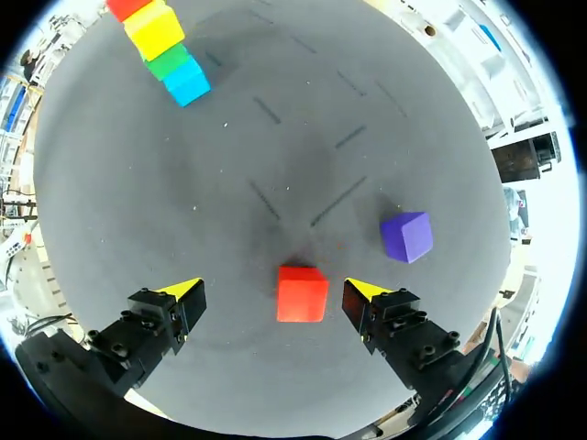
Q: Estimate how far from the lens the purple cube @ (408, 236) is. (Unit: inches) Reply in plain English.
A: The z-distance from the camera to the purple cube @ (408, 236) is 4.4 inches.
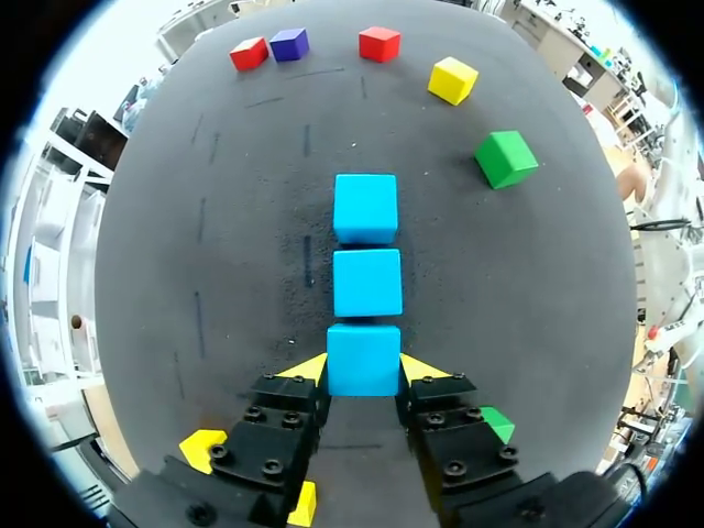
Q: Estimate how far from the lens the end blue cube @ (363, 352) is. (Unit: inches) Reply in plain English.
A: The z-distance from the camera to the end blue cube @ (363, 352) is 3.5 inches.
